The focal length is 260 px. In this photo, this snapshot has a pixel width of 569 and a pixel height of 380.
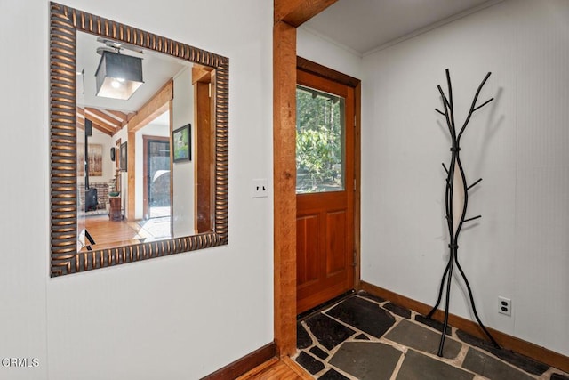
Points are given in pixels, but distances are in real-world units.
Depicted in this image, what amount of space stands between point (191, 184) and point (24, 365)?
98 cm

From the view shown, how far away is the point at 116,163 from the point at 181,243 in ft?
1.67

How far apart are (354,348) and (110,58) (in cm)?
230

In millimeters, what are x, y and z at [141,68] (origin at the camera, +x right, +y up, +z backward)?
(-711, 607, -1293)

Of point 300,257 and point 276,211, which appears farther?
point 300,257

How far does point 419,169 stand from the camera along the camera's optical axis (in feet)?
7.82

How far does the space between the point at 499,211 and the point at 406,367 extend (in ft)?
4.30

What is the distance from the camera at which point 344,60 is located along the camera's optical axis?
8.57 feet

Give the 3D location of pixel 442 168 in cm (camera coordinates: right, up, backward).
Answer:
(136, 18, -224)

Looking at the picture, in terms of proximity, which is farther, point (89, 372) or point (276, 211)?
point (276, 211)

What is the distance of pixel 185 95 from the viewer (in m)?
1.45

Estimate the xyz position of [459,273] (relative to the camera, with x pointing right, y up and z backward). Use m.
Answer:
(1.44, -0.69, -2.13)

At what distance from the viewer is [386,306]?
2490 millimetres

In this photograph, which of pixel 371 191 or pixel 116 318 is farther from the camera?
pixel 371 191

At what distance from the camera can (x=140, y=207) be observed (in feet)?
4.31

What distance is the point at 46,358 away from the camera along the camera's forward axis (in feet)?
3.44

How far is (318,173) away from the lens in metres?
2.53

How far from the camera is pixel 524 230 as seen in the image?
1828mm

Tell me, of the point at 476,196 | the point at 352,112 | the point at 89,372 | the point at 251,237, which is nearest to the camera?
the point at 89,372

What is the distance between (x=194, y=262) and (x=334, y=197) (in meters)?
1.59

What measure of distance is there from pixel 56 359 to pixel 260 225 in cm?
112

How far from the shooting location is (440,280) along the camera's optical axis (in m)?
2.25

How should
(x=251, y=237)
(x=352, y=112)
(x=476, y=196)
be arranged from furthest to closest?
(x=352, y=112) → (x=476, y=196) → (x=251, y=237)
